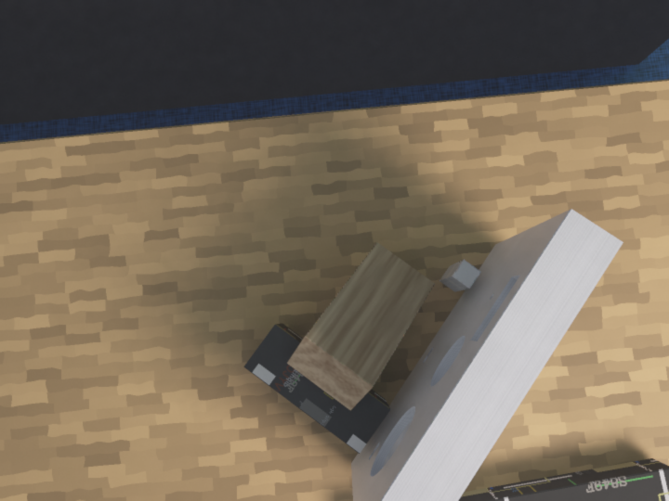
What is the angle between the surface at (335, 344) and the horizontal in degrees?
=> ~39 deg
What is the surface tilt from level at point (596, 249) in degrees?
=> ~0 deg
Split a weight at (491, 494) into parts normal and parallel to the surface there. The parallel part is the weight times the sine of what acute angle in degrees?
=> ~90 deg
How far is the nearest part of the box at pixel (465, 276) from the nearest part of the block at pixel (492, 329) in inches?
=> ~0.2 inches
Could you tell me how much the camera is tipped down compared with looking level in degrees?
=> ~84 deg
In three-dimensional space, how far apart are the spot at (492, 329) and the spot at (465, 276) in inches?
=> ~4.2 inches
